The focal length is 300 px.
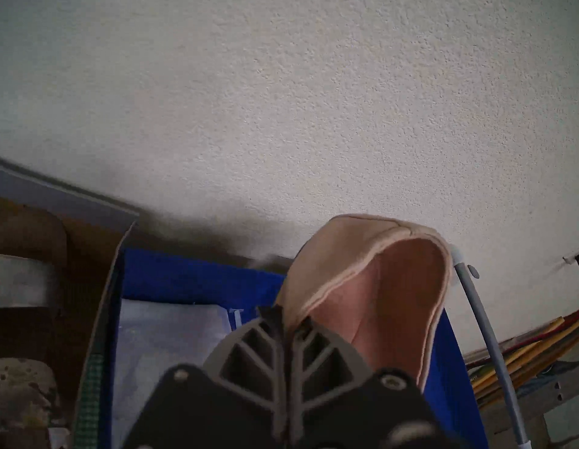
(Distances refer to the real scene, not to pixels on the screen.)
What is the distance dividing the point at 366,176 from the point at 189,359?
0.890 ft

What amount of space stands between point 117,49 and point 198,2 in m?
0.068

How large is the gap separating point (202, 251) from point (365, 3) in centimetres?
32.5

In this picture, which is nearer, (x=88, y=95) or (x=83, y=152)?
(x=88, y=95)

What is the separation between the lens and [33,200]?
0.651 feet

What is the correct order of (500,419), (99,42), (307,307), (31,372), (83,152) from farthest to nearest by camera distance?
1. (500,419)
2. (83,152)
3. (99,42)
4. (31,372)
5. (307,307)

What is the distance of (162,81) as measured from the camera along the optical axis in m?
0.215

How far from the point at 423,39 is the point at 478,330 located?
3.148ft

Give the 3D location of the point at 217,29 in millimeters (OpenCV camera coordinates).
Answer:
(-49, -134, 192)

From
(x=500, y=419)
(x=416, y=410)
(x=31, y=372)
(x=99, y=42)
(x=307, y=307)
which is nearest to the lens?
(x=416, y=410)

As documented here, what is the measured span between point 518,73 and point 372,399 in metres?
0.305

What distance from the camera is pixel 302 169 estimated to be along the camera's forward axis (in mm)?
301

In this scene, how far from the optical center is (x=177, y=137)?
0.255m

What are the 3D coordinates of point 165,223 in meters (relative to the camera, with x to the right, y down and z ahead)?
(-0.146, -0.003, 0.342)

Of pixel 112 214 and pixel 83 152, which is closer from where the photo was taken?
pixel 112 214

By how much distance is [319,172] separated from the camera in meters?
0.305

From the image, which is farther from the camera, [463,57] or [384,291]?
[463,57]

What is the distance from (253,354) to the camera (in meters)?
0.092

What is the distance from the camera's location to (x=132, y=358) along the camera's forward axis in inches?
10.52

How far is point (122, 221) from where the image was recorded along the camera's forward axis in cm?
23.0

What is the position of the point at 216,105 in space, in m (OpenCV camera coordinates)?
(-0.059, -0.097, 0.236)

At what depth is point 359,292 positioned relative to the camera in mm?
161

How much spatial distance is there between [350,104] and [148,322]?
0.957 ft
